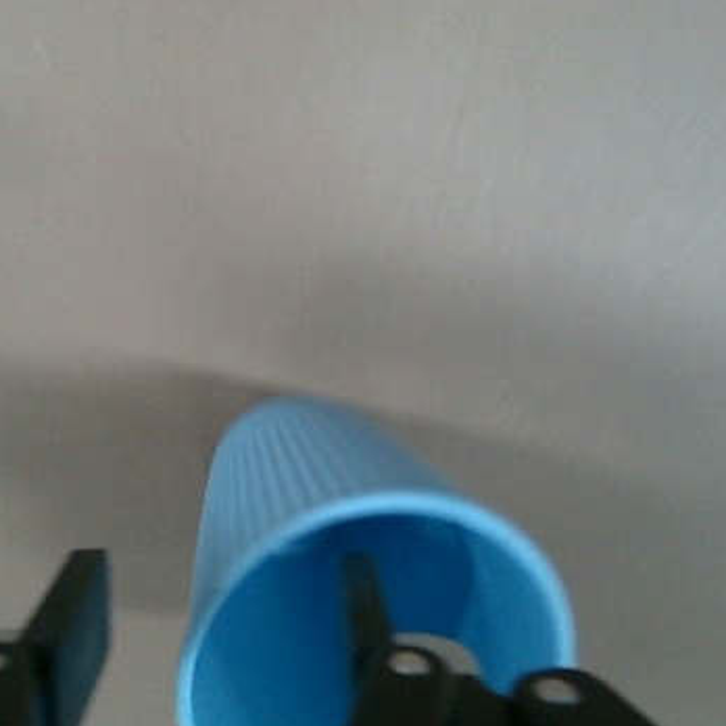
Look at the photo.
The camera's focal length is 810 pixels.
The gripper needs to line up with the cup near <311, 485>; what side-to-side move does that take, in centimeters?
Around 1.9 centimeters right.
